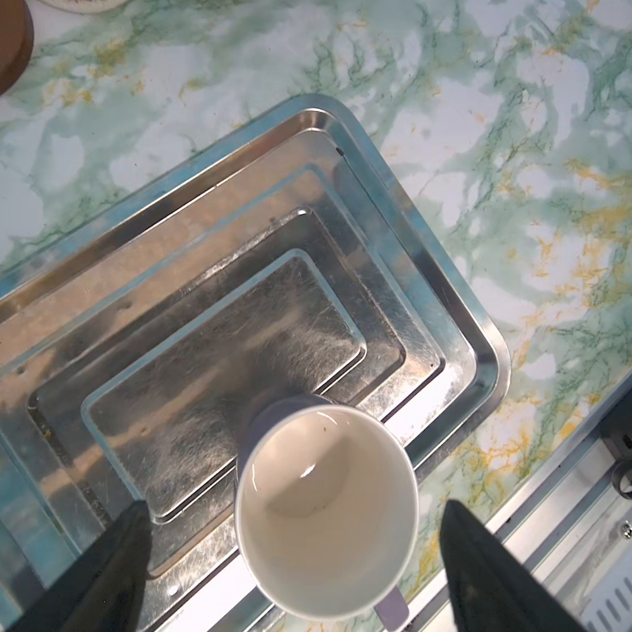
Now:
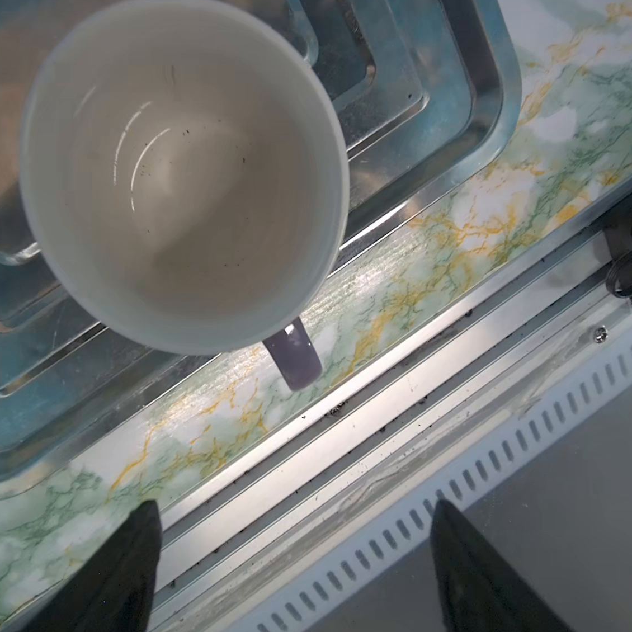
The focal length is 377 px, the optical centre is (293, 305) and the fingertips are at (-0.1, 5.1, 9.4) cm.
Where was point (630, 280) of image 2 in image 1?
out of view
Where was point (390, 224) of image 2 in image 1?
[433, 460]
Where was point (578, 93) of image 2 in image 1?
[551, 343]
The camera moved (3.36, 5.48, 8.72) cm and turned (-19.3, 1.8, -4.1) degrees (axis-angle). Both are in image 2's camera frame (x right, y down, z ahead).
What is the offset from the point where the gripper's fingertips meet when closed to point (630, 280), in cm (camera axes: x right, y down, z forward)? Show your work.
Same point in image 1: out of view, so can't triangulate
Depth by eye ~ 23.8 cm
Right of the camera ~ 21.2 cm
Down from the camera ~ -1.4 cm
From the fingertips = (right, down, depth) - fingertips = (21.2, -1.4, 23.8) - (-0.1, 5.1, 9.4) = (21.3, -6.5, 14.4) cm
Between the fingers? no
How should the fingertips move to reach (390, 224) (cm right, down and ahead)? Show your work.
Same point in image 1: (433, 460)
Lens distortion: small, but non-square pixels can throw off triangulation
Depth by eye ~ 20.0 cm
Right of the camera ~ 5.1 cm
Down from the camera ~ -4.0 cm
From the fingertips = (right, down, depth) - fingertips = (5.1, -4.0, 20.0) - (-0.1, 5.1, 9.4) = (5.2, -9.1, 10.6) cm
Between the fingers? no
